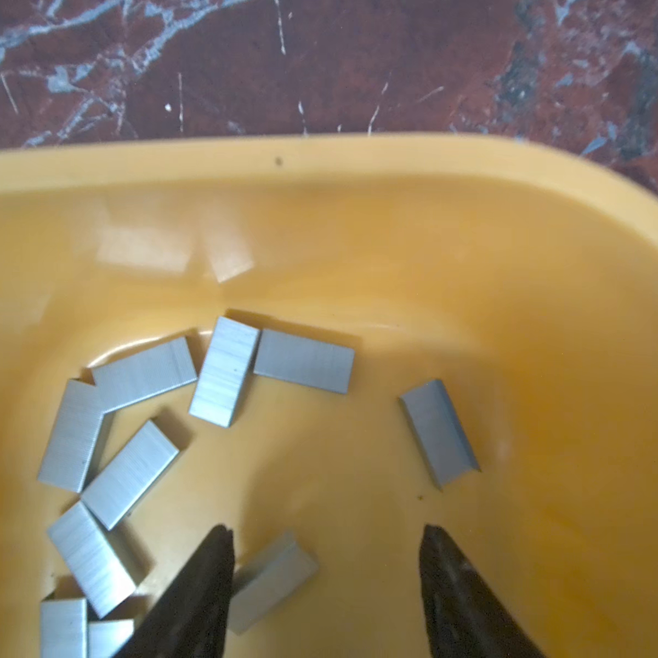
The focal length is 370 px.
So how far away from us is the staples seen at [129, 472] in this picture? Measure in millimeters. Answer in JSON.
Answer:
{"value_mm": 102}
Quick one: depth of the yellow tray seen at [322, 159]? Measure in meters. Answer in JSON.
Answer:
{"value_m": 0.051}
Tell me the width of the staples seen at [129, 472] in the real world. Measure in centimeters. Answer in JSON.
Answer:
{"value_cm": 1.2}
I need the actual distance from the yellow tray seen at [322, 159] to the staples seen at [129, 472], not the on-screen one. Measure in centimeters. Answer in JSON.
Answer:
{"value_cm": 9.4}
